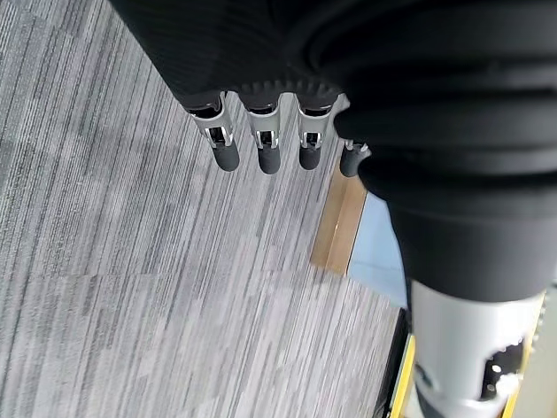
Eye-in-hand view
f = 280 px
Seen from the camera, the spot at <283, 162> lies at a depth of 0.792 m.
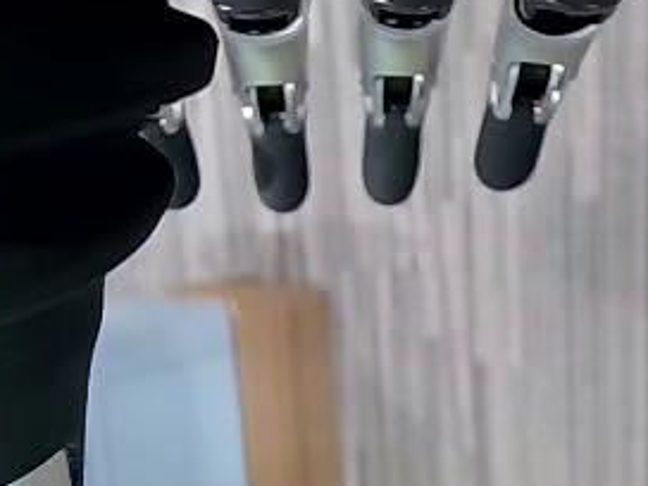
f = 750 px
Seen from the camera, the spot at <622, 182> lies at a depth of 0.642 m.
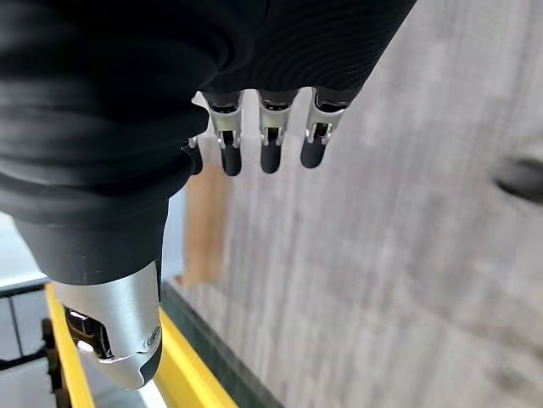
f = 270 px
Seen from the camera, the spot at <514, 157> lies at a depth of 0.400 m.
